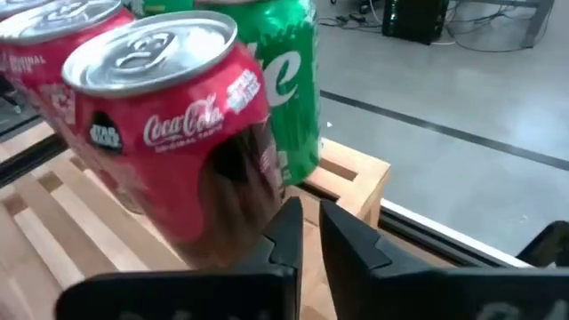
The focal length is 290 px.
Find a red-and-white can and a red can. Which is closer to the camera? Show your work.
Red-and-white can: pixel (44, 32), depth ~ 11.4 cm
Red can: pixel (169, 85), depth ~ 7.8 cm
Compare the depths: 7.8 < 11.4
Closer to the camera: red can
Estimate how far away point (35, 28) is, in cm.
11.9
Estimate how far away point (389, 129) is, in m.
1.751
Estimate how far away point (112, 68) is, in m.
0.083
